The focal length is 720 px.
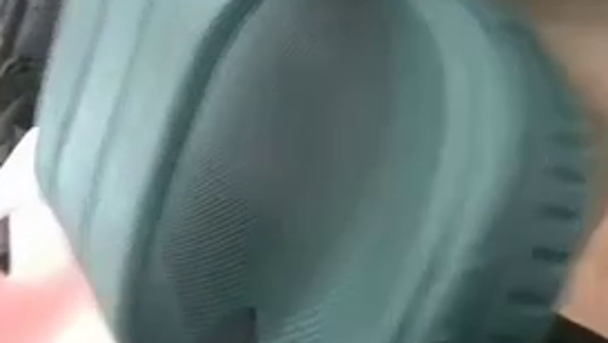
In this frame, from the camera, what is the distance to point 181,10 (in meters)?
0.116

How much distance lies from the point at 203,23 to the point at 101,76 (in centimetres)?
3.6

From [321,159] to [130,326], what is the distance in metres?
0.042

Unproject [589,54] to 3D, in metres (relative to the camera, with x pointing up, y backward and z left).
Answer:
(0.017, -0.108, -0.043)

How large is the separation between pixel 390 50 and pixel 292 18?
16 millimetres

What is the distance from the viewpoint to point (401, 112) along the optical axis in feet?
0.339

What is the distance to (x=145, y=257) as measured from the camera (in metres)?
0.116

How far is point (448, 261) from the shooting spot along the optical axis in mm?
90

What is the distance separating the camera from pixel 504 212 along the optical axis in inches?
3.50

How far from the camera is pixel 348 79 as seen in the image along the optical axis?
109 millimetres

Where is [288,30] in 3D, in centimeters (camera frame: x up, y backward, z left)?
(2.1, -11.1, 0.2)

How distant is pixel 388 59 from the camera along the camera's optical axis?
10.6cm

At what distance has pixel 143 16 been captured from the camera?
0.125m

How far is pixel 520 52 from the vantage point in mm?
98

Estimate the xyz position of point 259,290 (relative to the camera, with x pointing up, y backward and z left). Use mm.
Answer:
(-19, -115, 7)

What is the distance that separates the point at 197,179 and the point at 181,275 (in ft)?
0.052

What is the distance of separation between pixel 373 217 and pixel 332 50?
1.02 inches

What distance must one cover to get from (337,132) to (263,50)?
1.7cm
